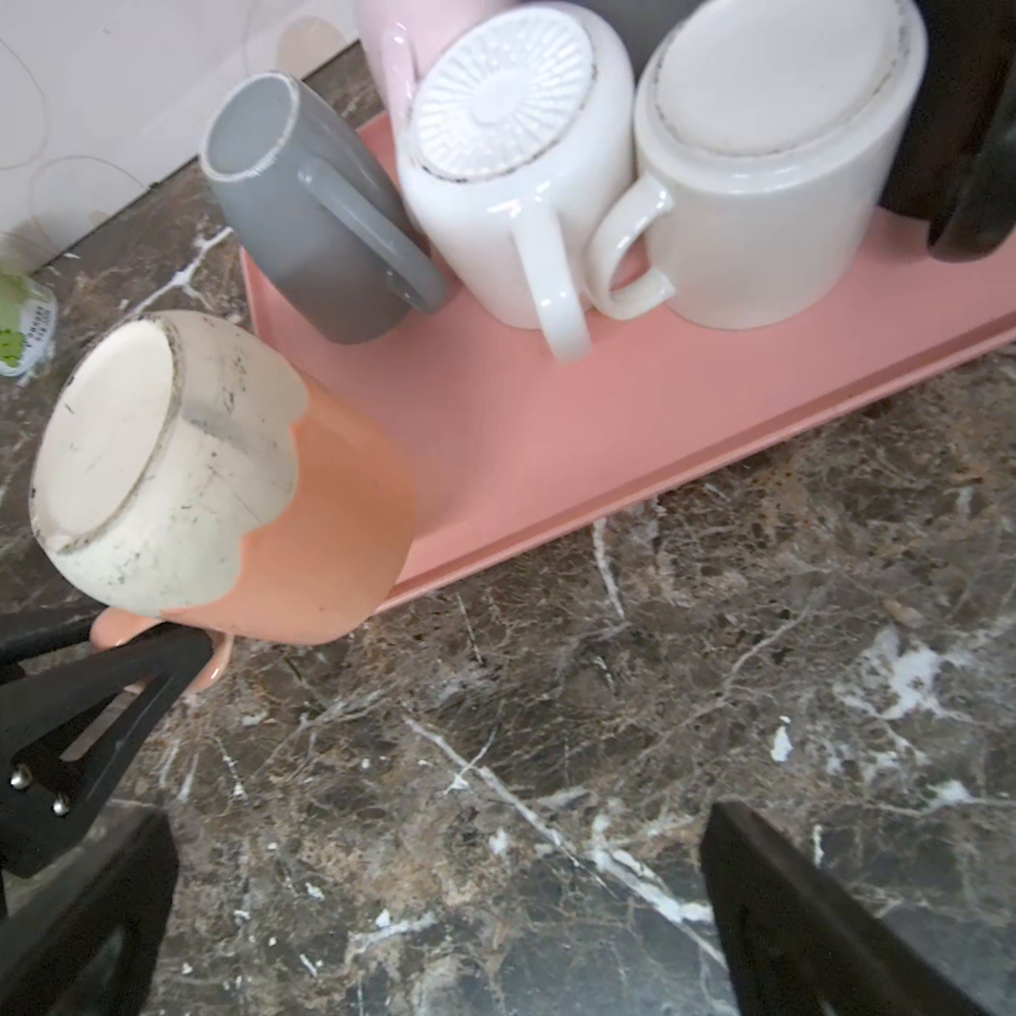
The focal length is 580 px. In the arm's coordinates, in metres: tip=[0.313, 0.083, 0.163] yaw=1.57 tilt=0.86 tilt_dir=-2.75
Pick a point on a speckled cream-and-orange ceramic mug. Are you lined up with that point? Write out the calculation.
Speckled cream-and-orange ceramic mug: pixel (221, 497)
Going straight down, the gripper lands at: (592, 756)
Error right in the image ≈ -0.065 m
Error up in the image ≈ 0.067 m
Image right, in the arm's axes = (cos(yaw), sin(yaw)) = (cos(1.57), sin(1.57)) = (0.001, 1.000)
Image up, in the arm's axes = (-sin(yaw), cos(yaw)) = (-1.000, 0.001)
Move = error right × image right + error up × image up = -0.065 × (0.001, 1.000) + 0.067 × (-1.000, 0.001) = (-0.067, -0.065) m
Target = tip + move = (0.313, 0.083) + (-0.067, -0.065) = (0.246, 0.018) m
Length of the move = √((-0.067)² + (-0.065)²) = 0.093 m
Lined up (within 0.02 m)? 0.093 ≥ 0.02, so no
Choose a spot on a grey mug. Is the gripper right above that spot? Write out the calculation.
Grey mug: pixel (306, 194)
Going straight down, the gripper lands at: (592, 756)
Error right in the image ≈ -0.085 m
Error up in the image ≈ 0.212 m
Image right, in the arm's axes = (cos(yaw), sin(yaw)) = (cos(1.57), sin(1.57)) = (0.001, 1.000)
Image up, in the arm's axes = (-sin(yaw), cos(yaw)) = (-1.000, 0.001)
Move = error right × image right + error up × image up = -0.085 × (0.001, 1.000) + 0.212 × (-1.000, 0.001) = (-0.212, -0.085) m
Target = tip + move = (0.313, 0.083) + (-0.212, -0.085) = (0.101, -0.002) m
Length of the move = √((-0.212)² + (-0.085)²) = 0.228 m
Lined up (within 0.02 m)? 0.228 ≥ 0.02, so no
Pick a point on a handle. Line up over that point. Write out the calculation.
Handle: pixel (415, 276)
Going straight down, the gripper lands at: (592, 756)
Error right in the image ≈ -0.054 m
Error up in the image ≈ 0.195 m
Image right, in the arm's axes = (cos(yaw), sin(yaw)) = (cos(1.57), sin(1.57)) = (0.001, 1.000)
Image up, in the arm's axes = (-sin(yaw), cos(yaw)) = (-1.000, 0.001)
Move = error right × image right + error up × image up = -0.054 × (0.001, 1.000) + 0.195 × (-1.000, 0.001) = (-0.195, -0.054) m
Target = tip + move = (0.313, 0.083) + (-0.195, -0.054) = (0.118, 0.029) m
Length of the move = √((-0.195)² + (-0.054)²) = 0.202 m
Already lined up (within 0.02 m)? 0.202 ≥ 0.02, so no
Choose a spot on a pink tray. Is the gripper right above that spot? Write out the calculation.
Pink tray: pixel (540, 443)
Going straight down, the gripper lands at: (592, 756)
Error right in the image ≈ -0.012 m
Error up in the image ≈ 0.126 m
Image right, in the arm's axes = (cos(yaw), sin(yaw)) = (cos(1.57), sin(1.57)) = (0.001, 1.000)
Image up, in the arm's axes = (-sin(yaw), cos(yaw)) = (-1.000, 0.001)
Move = error right × image right + error up × image up = -0.012 × (0.001, 1.000) + 0.126 × (-1.000, 0.001) = (-0.126, -0.012) m
Target = tip + move = (0.313, 0.083) + (-0.126, -0.012) = (0.187, 0.071) m
Length of the move = √((-0.126)² + (-0.012)²) = 0.127 m
Lined up (within 0.02 m)? 0.127 ≥ 0.02, so no
